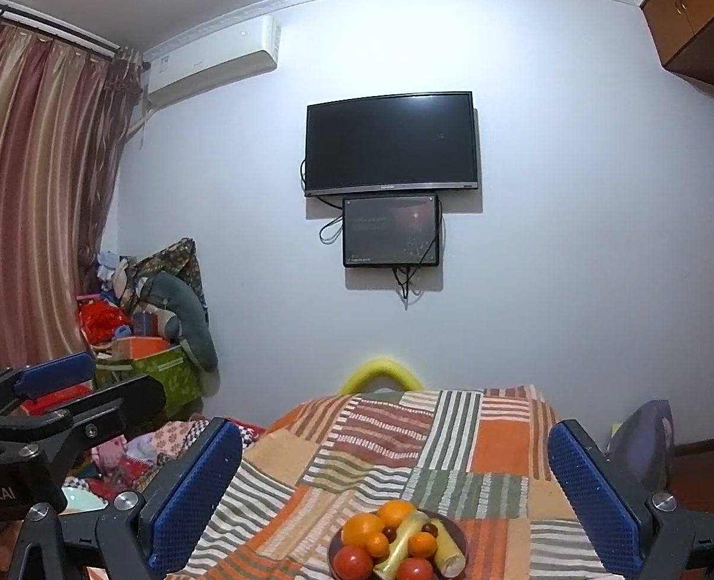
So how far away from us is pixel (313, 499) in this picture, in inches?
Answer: 22.5 in.
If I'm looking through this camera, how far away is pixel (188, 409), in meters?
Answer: 1.781 m.
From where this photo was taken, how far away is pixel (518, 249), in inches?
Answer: 55.4 in.
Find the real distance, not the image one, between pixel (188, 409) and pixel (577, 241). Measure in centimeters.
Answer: 208.7 cm.
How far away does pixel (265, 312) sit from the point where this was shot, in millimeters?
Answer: 1715 mm.
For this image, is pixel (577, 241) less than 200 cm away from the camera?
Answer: Yes.
